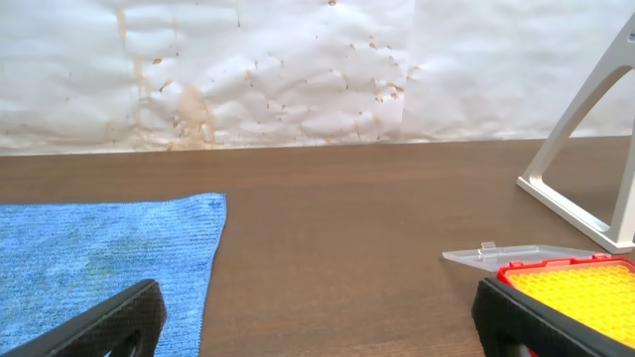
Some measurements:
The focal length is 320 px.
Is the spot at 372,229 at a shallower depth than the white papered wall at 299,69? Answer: Yes.
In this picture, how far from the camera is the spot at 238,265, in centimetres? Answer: It's 34.5 cm away.
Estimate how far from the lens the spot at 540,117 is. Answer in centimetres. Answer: Looks like 67.9 cm.
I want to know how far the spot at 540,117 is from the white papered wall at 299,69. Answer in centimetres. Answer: ~52.4 cm
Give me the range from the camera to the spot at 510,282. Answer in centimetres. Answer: That's 28.8 cm.
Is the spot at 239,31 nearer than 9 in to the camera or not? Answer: No.
